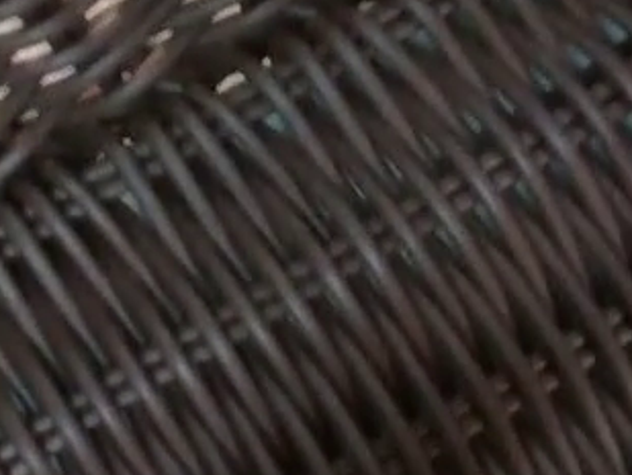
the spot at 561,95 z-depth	0.17 meters.
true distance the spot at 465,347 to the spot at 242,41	0.05 meters.
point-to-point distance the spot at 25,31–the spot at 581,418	0.08 meters.
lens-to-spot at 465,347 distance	0.16 meters.
